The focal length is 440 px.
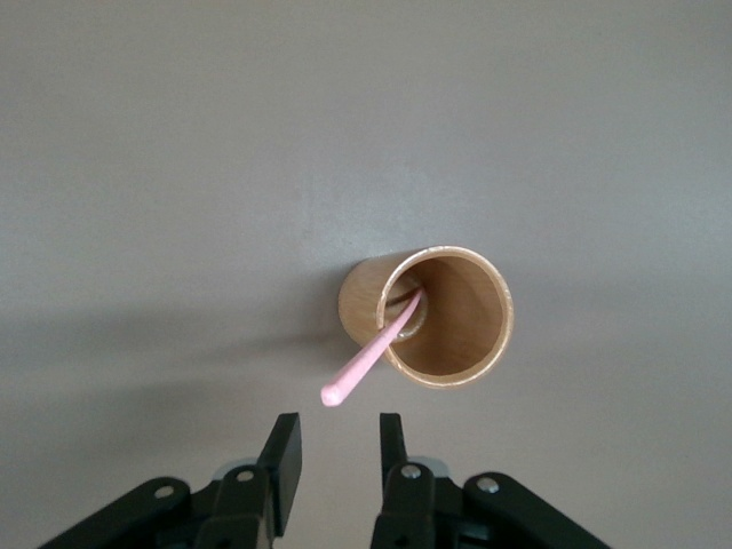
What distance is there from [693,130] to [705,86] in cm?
4.5

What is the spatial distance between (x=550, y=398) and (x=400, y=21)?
1.132 feet

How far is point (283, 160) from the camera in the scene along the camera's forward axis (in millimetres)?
336

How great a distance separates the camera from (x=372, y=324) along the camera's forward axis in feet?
0.78

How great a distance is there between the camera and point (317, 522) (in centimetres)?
34.8

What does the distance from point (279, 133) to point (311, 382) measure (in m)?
0.19

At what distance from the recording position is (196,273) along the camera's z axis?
324mm

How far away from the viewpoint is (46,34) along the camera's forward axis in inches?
11.77

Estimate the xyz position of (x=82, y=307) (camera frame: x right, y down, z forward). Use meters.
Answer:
(-0.200, 0.022, 0.308)

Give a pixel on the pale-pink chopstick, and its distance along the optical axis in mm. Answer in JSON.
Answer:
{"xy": [359, 364], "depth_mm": 190}

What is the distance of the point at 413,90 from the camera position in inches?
14.07

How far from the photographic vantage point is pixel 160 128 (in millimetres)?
316

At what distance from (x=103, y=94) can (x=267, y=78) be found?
0.374 ft

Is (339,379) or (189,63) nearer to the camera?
(339,379)

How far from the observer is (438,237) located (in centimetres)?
36.6

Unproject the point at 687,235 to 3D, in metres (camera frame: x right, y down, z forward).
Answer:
(0.307, -0.040, 0.422)

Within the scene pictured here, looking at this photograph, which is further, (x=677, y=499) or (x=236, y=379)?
(x=677, y=499)

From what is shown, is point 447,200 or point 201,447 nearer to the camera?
point 201,447
